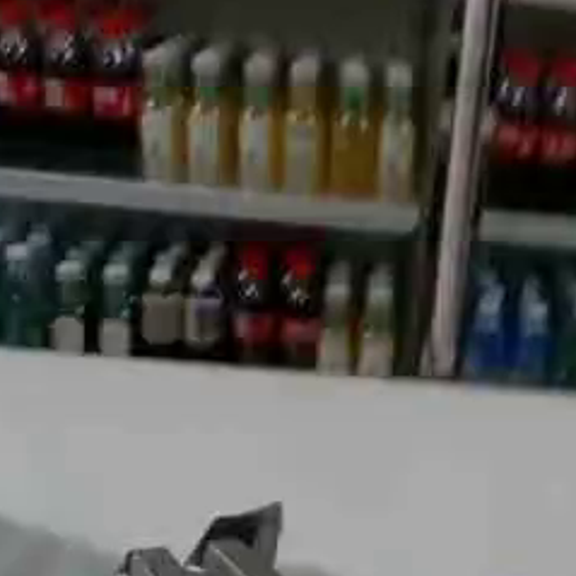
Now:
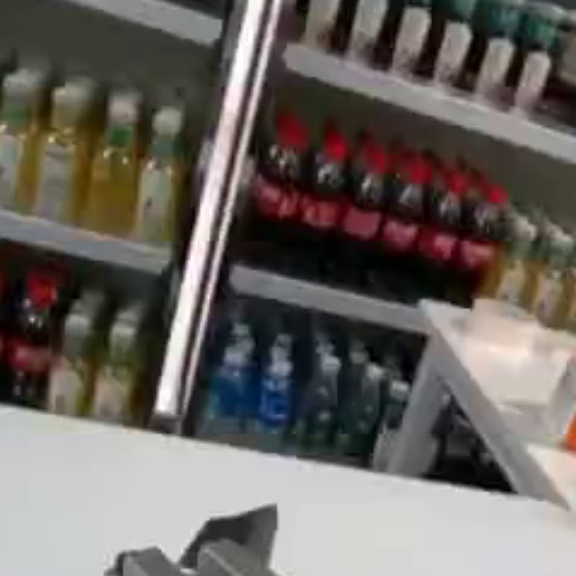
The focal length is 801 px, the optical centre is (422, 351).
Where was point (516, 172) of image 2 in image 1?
out of view
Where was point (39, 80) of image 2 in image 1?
[272, 61]
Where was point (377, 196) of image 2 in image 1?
out of view
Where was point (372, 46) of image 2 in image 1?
out of view
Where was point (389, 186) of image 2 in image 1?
out of view
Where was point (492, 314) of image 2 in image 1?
out of view
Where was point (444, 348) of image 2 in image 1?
out of view
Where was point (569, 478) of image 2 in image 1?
out of view
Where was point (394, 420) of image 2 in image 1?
out of view
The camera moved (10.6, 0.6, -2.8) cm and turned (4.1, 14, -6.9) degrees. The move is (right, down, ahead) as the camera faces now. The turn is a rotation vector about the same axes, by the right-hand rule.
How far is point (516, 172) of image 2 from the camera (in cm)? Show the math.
Match in image 1: out of view, so can't triangulate
Estimated depth ≈ 169.1 cm
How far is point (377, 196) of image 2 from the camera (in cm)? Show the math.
Match in image 1: out of view, so can't triangulate
Estimated depth ≈ 133.8 cm
